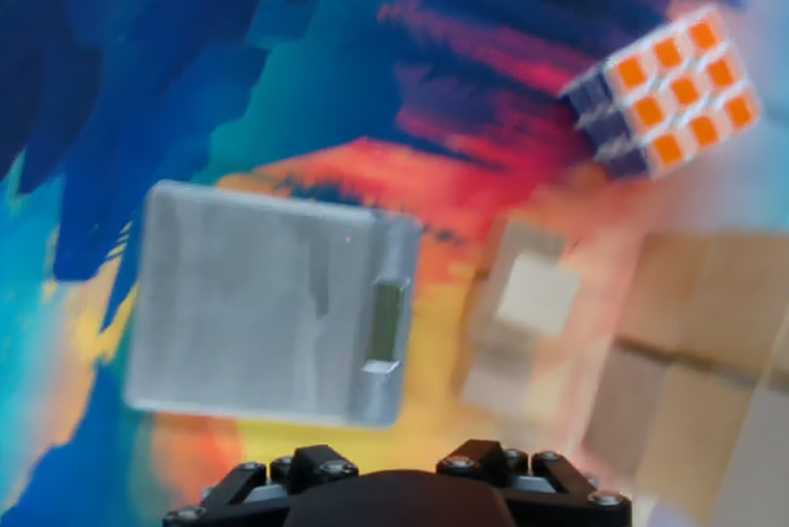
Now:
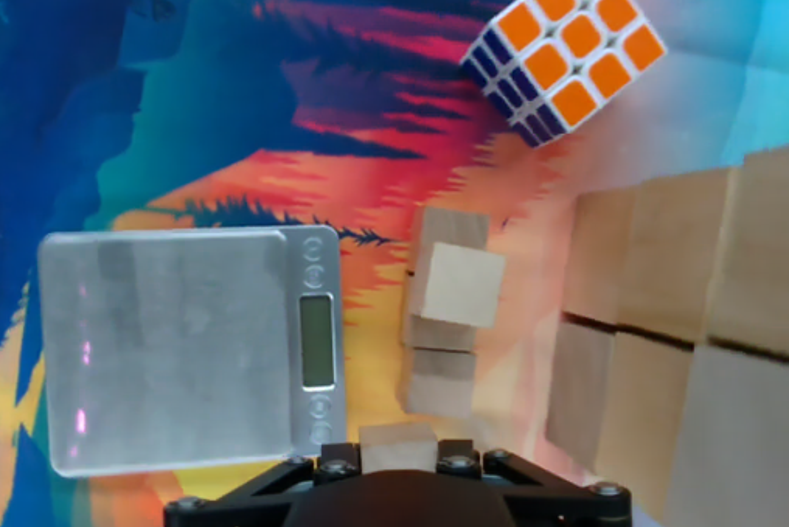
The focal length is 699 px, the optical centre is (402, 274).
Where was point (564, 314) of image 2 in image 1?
[617, 338]
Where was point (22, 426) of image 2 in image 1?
[103, 354]
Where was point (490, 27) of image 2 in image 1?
[599, 68]
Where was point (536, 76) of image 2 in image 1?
[634, 122]
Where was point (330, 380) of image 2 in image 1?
[390, 361]
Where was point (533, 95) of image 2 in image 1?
[627, 138]
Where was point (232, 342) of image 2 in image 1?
[307, 312]
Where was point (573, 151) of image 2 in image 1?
[650, 192]
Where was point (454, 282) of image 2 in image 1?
[529, 291]
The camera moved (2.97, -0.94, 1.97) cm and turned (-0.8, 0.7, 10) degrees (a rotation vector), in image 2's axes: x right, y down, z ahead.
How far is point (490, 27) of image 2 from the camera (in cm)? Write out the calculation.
In image 1: (599, 68)
Lens distortion: small
Corrected for the turn = (599, 68) rotated by (0.8, -0.7, -10) degrees = (551, 28)
Disparity in x = 551 - 490 = 61 px
Pixels from centre = 551 - 402 = 149 px
Depth = (focal length * move right - pixels from centre * move ahead) / disparity = (699 * 2.97 - 149 * 1.97) / 61 = (2076.03 - 293.53) / 61 = 1782.5 / 61 = 29.2 cm
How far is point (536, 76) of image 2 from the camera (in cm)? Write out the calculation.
In image 1: (634, 122)
Lens distortion: small
Corrected for the turn = (634, 122) rotated by (0.8, -0.7, -10) degrees = (595, 75)
Disparity in x = 595 - 536 = 59 px
Pixels from centre = 595 - 402 = 193 px
Depth = (focal length * move right - pixels from centre * move ahead) / disparity = (699 * 2.97 - 193 * 1.97) / 59 = (2076.03 - 380.21) / 59 = 1695.82 / 59 = 28.7 cm
